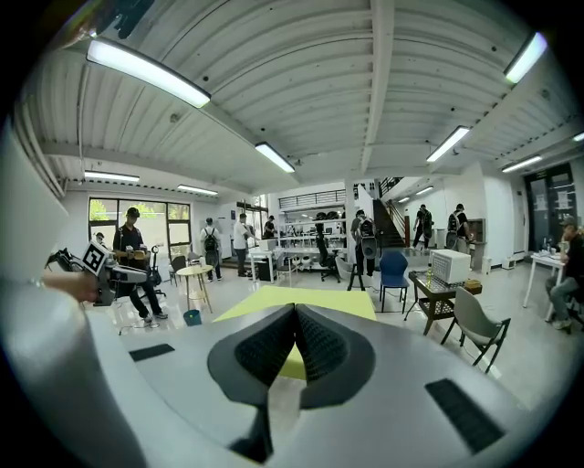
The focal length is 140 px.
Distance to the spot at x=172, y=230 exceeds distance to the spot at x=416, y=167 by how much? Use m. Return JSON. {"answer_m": 1.43}
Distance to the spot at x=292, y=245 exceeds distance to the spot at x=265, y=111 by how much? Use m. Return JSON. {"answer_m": 3.79}
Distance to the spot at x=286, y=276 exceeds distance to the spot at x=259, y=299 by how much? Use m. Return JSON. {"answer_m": 3.39}
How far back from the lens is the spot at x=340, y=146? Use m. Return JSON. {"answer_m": 3.02}
